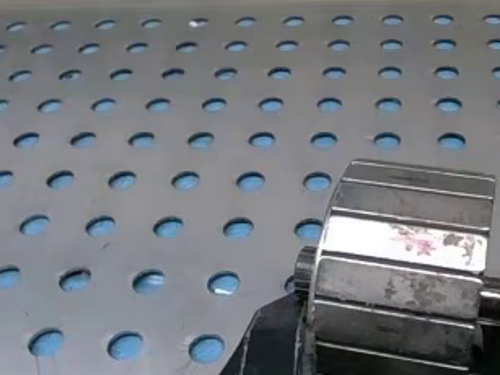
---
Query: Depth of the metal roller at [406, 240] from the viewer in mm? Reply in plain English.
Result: The distance between the lens and the metal roller at [406, 240] is 90 mm.
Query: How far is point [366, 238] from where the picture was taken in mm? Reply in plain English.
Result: From the lens, point [366, 238] is about 92 mm away.
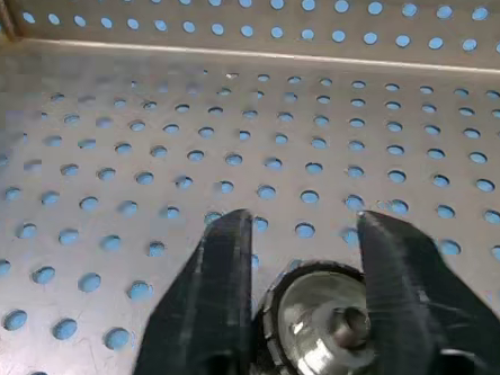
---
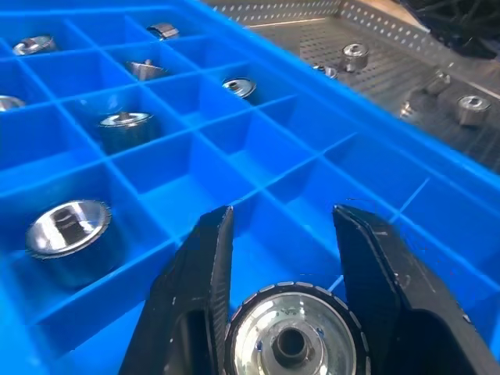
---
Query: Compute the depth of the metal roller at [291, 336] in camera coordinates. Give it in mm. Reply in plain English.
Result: Looking through the camera, the metal roller at [291, 336] is about 80 mm away.
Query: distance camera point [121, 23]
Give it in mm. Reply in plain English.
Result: Point [121, 23] sits 267 mm from the camera.
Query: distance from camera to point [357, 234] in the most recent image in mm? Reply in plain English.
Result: The scene depth at point [357, 234] in the most recent image is 85 mm.
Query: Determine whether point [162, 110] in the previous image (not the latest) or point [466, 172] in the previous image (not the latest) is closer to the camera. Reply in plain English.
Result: Comparing how far point [162, 110] in the previous image (not the latest) and point [466, 172] in the previous image (not the latest) are from the camera, the nearer is point [466, 172] in the previous image (not the latest).
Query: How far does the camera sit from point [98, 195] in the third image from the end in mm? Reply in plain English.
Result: The picture puts point [98, 195] in the third image from the end at a depth of 145 mm.
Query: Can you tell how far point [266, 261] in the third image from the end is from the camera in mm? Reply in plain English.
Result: From the lens, point [266, 261] in the third image from the end is about 124 mm away.
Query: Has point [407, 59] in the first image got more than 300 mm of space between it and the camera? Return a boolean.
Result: false
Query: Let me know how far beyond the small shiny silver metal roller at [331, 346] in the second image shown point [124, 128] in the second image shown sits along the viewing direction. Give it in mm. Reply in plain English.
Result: The difference in camera distance, point [124, 128] in the second image shown minus the small shiny silver metal roller at [331, 346] in the second image shown, is 96 mm.
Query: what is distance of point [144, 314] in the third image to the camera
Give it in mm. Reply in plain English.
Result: In camera coordinates, point [144, 314] in the third image has a depth of 62 mm.
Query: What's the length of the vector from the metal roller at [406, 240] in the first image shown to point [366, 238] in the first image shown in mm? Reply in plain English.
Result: The estimated distance from point [366, 238] in the first image shown to the metal roller at [406, 240] in the first image shown is 6 mm.
